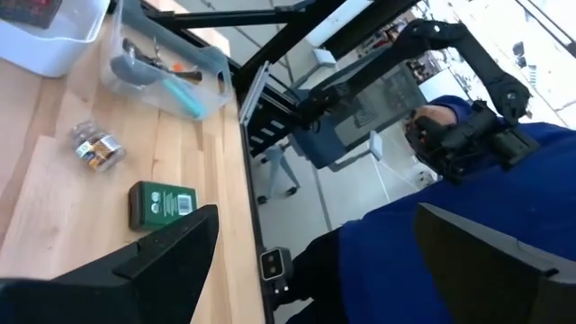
I need the approach-axis distance from the fingertips to the white bin near 42,49. No need to be exact. Answer in a sentence.
That'd be 25 cm.

The white bin near 42,49 sits on which side of the fingers, left or right? Tell me briefly.
Left for the white bin near 42,49.

Checking alignment with the small spice jar near 99,148: does the arm go left or right? Answer in a sentence.
For the small spice jar near 99,148, it's left.

Teleop check: in the wrist view, should I jog up or down to line up with the white bin near 42,49, and how far? No need to be exact. Tell me briefly.
Target offset 7 cm up.

